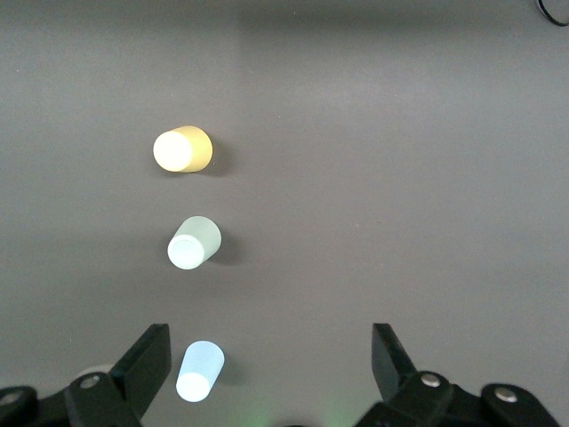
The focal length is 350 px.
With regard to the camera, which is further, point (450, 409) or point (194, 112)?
point (194, 112)

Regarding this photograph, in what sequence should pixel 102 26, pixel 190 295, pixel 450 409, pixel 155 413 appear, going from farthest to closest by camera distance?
pixel 155 413 > pixel 190 295 > pixel 102 26 > pixel 450 409

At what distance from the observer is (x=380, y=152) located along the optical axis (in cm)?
57.0

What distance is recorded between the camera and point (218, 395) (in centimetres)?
68.5

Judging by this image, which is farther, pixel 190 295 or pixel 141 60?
pixel 190 295

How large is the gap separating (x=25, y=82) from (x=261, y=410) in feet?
2.39

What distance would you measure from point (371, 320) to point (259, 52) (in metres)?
0.51

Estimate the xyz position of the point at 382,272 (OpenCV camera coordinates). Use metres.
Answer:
(0.173, 0.104, 0.620)

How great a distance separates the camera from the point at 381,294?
2.065ft

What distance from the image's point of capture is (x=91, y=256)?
61.7cm

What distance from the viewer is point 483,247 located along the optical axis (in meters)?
0.61

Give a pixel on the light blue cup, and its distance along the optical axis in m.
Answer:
[200, 372], 0.580 m

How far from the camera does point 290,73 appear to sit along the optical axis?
0.54 m

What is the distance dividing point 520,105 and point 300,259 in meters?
0.44

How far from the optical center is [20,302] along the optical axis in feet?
2.10

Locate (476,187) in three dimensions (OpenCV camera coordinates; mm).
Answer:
(324, -47, 583)

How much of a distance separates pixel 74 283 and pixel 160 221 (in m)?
0.21

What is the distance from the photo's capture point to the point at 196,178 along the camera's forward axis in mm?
584
